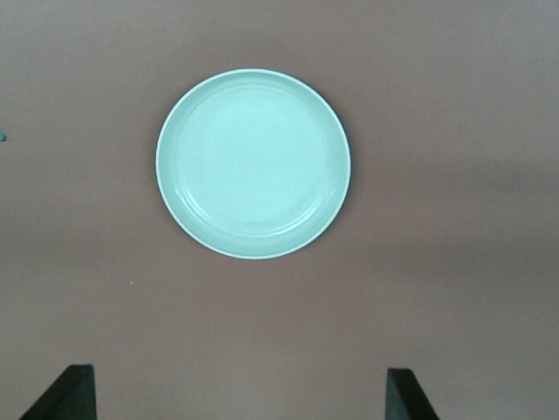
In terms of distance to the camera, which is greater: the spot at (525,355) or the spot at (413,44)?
The spot at (525,355).
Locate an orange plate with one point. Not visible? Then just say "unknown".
unknown
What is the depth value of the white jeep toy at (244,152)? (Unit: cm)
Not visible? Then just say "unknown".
unknown
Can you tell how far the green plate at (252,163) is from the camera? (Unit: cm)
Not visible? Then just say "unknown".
52.3 cm.
